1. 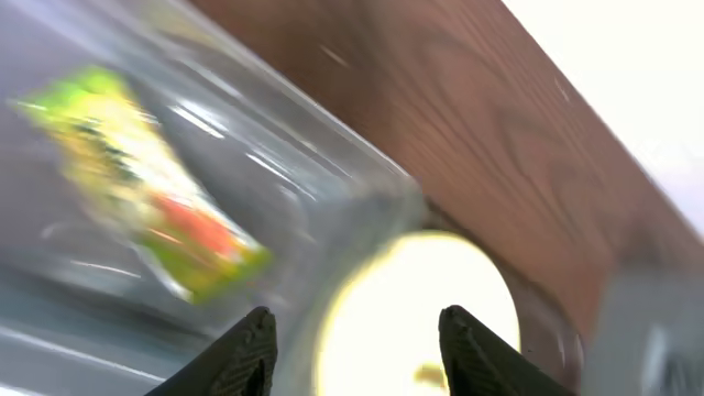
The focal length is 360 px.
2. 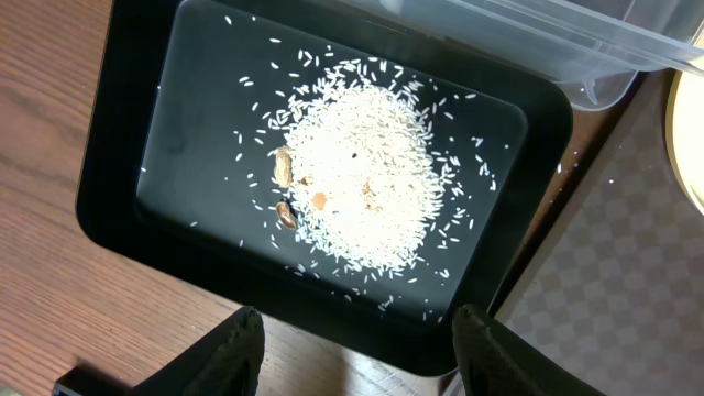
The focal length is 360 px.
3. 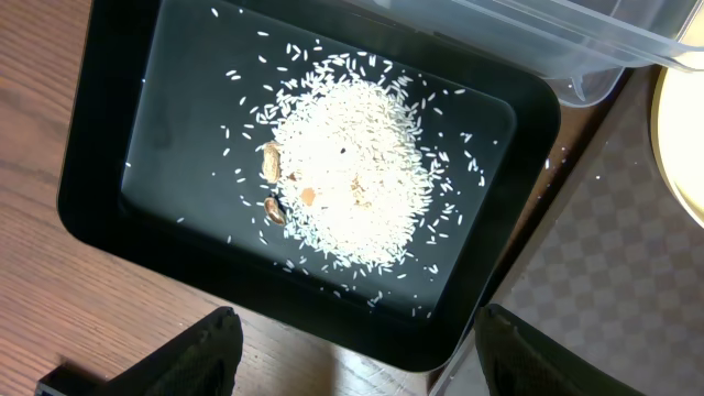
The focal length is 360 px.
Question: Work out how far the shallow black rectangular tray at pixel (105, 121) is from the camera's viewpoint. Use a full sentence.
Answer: The camera's distance to the shallow black rectangular tray at pixel (105, 121) comes out to 23.9 centimeters.

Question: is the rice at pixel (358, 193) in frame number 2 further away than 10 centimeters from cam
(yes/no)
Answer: Yes.

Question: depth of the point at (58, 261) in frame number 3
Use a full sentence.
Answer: The point at (58, 261) in frame number 3 lies at roughly 28.7 centimeters from the camera.

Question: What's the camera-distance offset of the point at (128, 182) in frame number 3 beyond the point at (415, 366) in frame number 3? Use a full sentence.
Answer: The distance from the camera to the point at (128, 182) in frame number 3 minus the distance to the point at (415, 366) in frame number 3 comes out to 4.0 centimeters.

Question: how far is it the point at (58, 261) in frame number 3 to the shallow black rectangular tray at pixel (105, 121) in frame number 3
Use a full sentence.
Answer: The direct distance between the point at (58, 261) in frame number 3 and the shallow black rectangular tray at pixel (105, 121) in frame number 3 works out to 13.5 centimeters.

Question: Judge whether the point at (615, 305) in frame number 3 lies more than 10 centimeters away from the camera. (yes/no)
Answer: Yes.

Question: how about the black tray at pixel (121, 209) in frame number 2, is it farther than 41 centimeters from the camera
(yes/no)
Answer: No.

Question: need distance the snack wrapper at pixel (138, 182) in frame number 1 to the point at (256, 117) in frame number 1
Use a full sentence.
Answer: Going straight from the snack wrapper at pixel (138, 182) in frame number 1 to the point at (256, 117) in frame number 1 covers 8.0 centimeters.

